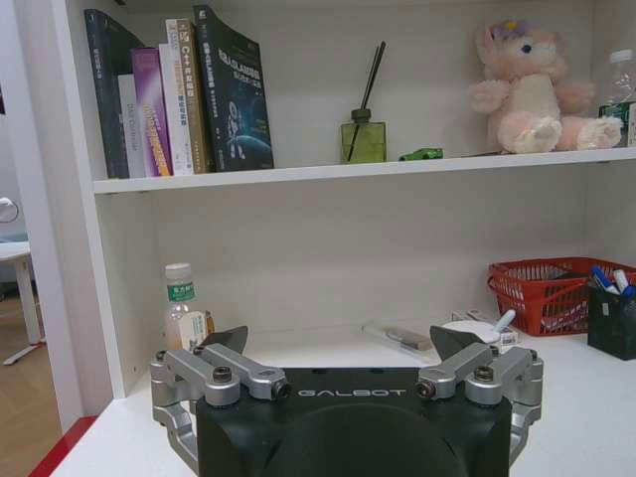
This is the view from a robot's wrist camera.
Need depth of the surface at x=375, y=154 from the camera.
77.3 cm
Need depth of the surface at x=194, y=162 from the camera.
61.9 cm
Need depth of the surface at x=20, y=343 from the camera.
298.9 cm
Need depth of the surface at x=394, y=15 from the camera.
78.8 cm
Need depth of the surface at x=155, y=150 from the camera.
63.3 cm
